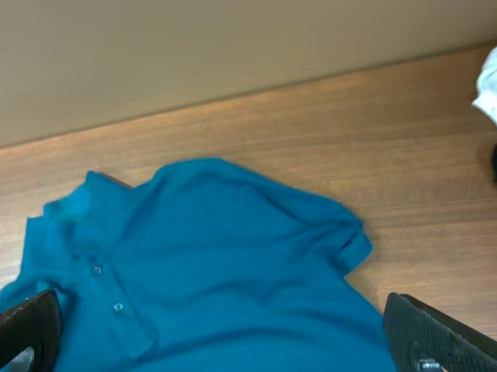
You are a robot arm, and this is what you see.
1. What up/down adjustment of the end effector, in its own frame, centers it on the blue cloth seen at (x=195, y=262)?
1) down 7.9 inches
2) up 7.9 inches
1
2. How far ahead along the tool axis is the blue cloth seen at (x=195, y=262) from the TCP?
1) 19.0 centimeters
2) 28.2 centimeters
2
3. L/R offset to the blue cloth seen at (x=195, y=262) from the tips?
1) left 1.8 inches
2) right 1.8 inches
1
